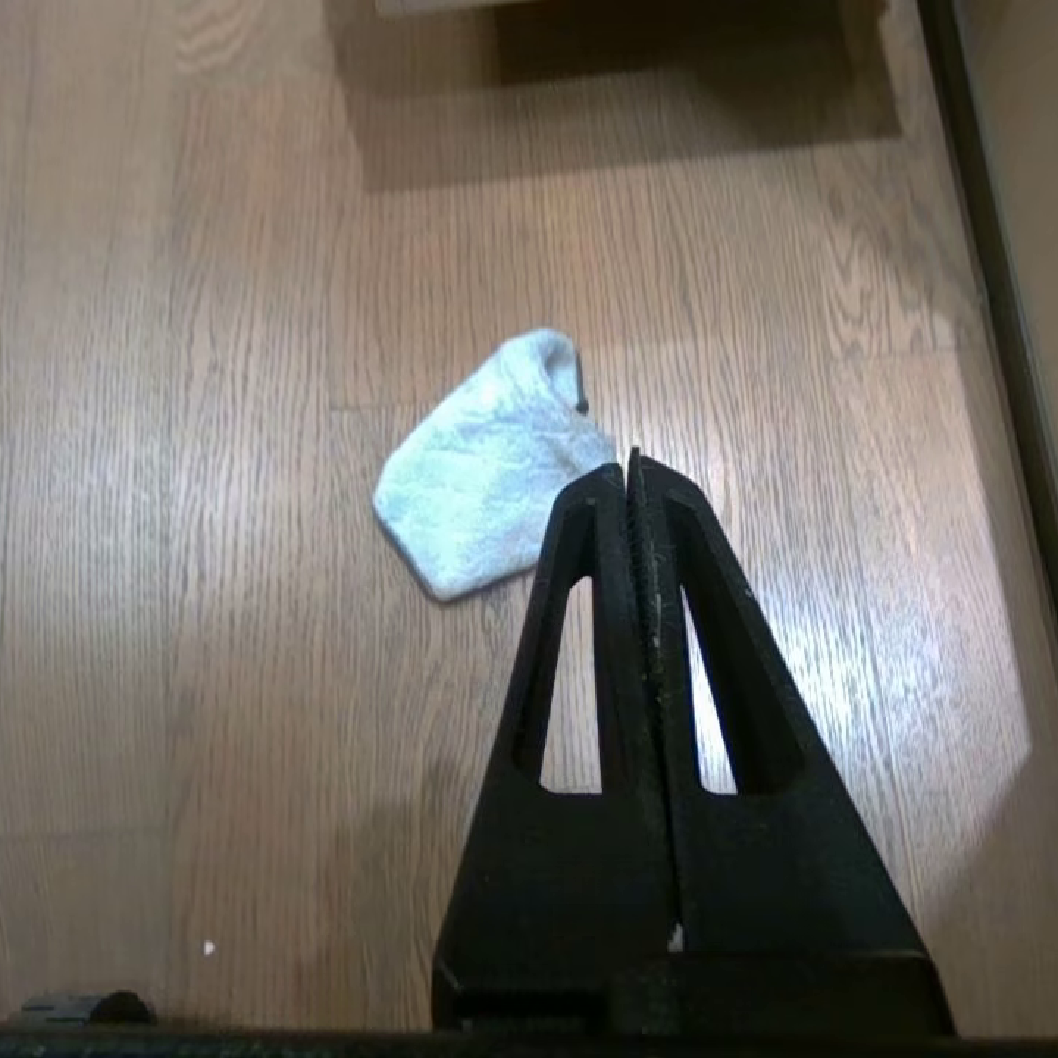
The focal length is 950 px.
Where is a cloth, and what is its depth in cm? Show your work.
Location: (490, 463)
Edges: (409, 562), (582, 388)
Size in pixels = √((582 − 409)² + (562 − 388)²) = 245 px
Physical size ≈ 17.2 cm
Distance from the camera = focal length × physical size / size in pixels = 950 × 17.2 / 245 = 66.7 cm
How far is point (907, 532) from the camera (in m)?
0.66
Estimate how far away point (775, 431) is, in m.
0.68
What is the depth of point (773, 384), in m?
0.69
